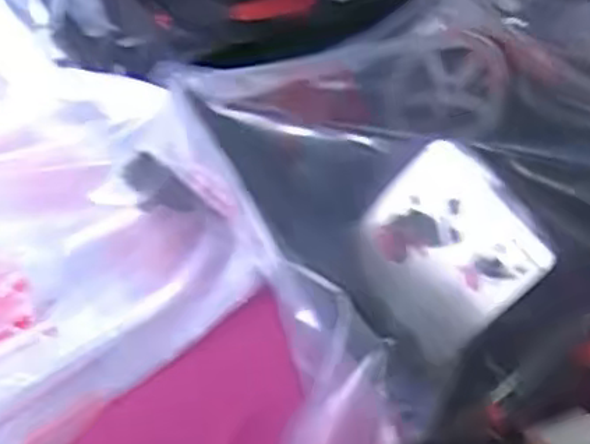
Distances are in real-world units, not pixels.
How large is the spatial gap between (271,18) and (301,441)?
2.165 feet

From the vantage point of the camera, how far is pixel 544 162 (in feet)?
2.269

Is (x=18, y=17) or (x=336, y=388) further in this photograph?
(x=18, y=17)

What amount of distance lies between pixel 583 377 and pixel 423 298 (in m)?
0.165

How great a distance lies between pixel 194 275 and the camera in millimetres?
892

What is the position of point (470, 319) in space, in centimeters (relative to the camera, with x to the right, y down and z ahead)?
(13.7, 7.5, 66.4)

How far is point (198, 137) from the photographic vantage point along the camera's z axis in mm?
813

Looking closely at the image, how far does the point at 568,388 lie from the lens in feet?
2.344

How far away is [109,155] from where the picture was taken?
970 mm

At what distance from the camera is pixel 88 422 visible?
2.584 ft

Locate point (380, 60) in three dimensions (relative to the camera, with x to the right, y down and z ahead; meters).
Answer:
(0.081, -0.153, 0.803)

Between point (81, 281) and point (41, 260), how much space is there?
47 millimetres

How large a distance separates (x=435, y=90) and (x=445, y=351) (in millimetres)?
242

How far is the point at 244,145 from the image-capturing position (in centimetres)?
71.5

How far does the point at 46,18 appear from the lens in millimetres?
1074

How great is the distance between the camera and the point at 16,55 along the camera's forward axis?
1.062 meters

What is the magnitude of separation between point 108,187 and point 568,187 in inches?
18.57

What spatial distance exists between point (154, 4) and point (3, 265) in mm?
370

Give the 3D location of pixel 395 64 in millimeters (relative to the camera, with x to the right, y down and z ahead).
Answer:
(94, -147, 793)

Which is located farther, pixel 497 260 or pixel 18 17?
pixel 18 17
